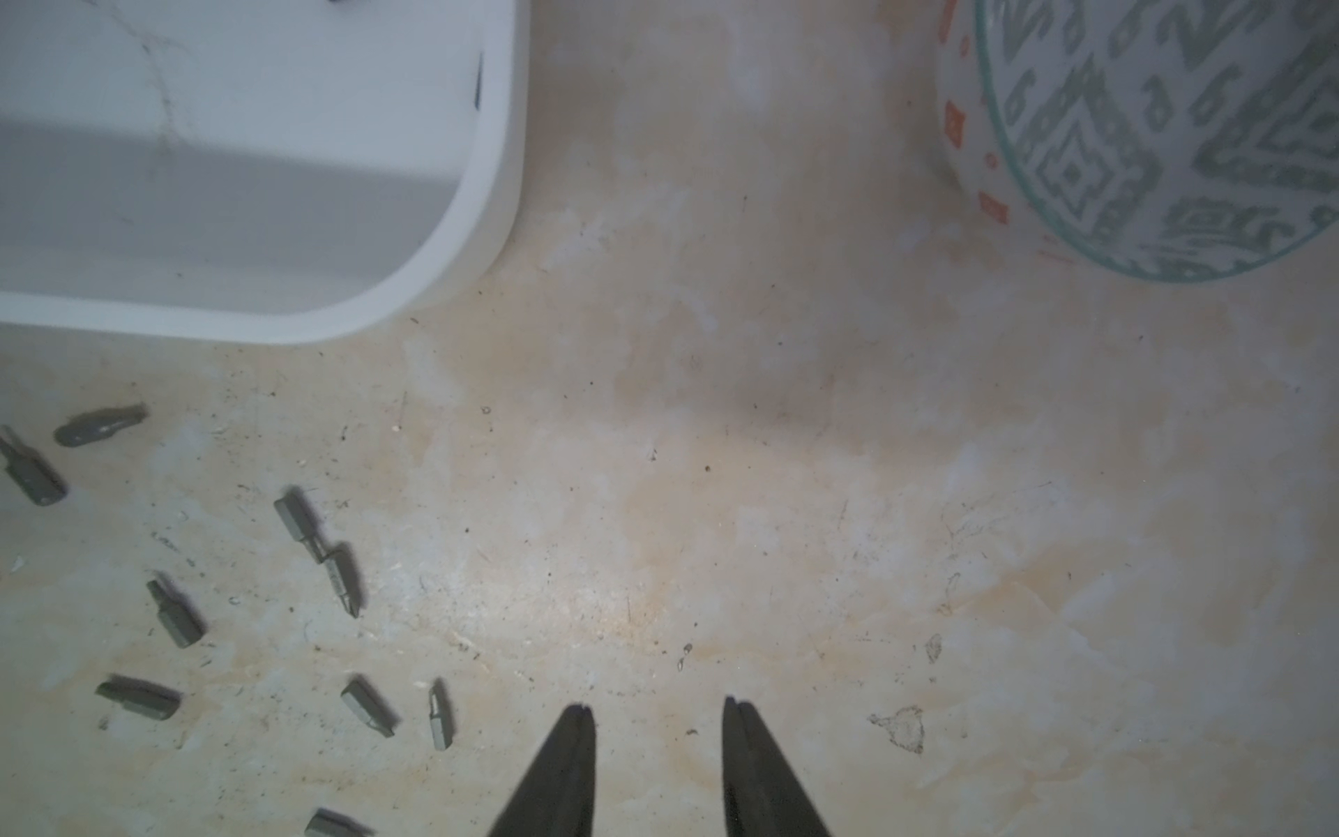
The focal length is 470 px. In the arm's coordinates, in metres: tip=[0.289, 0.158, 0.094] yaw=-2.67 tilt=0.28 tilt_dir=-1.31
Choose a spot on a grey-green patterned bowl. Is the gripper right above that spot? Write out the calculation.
Grey-green patterned bowl: at (1158, 131)
Going straight down, the gripper lands at: (651, 539)
Offset right in the picture ≈ 0.154 m
Offset up in the picture ≈ 0.127 m
Picture right, in the arm's axes = (cos(yaw), sin(yaw)) = (cos(-2.67), sin(-2.67)) = (-0.891, -0.454)
Picture up, in the arm's axes = (-sin(yaw), cos(yaw)) = (0.454, -0.891)
Move = offset right × picture right + offset up × picture up = 0.154 × (-0.891, -0.454) + 0.127 × (0.454, -0.891) = (-0.080, -0.183) m
Target = tip + move = (0.289, 0.158) + (-0.080, -0.183) = (0.209, -0.025) m
Length of the move = √((-0.080)² + (-0.183)²) = 0.200 m
Lined up (within 0.02 m)? 0.200 ≥ 0.02, so no
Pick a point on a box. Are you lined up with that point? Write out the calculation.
Box: at (494, 182)
Going straight down, the gripper lands at: (651, 539)
Offset right in the picture ≈ -0.032 m
Offset up in the picture ≈ 0.095 m
Picture right, in the arm's axes = (cos(yaw), sin(yaw)) = (cos(-2.67), sin(-2.67)) = (-0.891, -0.454)
Picture up, in the arm's axes = (-sin(yaw), cos(yaw)) = (0.454, -0.891)
Move = offset right × picture right + offset up × picture up = -0.032 × (-0.891, -0.454) + 0.095 × (0.454, -0.891) = (0.072, -0.070) m
Target = tip + move = (0.289, 0.158) + (0.072, -0.070) = (0.361, 0.088) m
Length of the move = √(0.072² + (-0.070)²) = 0.100 m
Lined up (within 0.02 m)? 0.100 ≥ 0.02, so no
